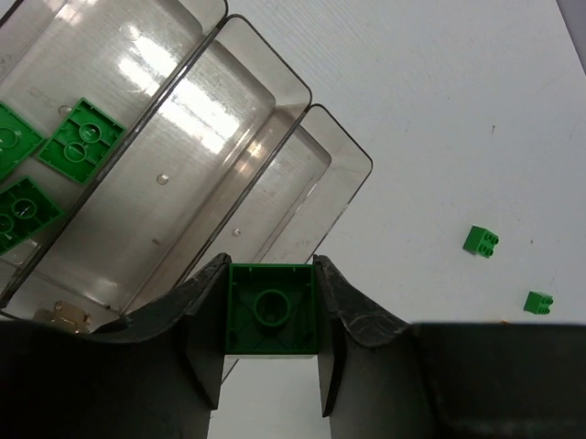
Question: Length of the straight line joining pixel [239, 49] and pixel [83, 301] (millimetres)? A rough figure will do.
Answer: 230

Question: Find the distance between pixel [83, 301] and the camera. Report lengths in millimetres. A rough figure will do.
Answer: 272

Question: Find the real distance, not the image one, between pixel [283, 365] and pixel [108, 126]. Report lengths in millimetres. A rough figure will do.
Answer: 282

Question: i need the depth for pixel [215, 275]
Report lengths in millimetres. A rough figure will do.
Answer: 115

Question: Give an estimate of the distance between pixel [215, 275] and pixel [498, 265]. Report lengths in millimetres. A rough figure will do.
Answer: 512

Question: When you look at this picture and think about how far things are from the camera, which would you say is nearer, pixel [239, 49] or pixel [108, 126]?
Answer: pixel [108, 126]

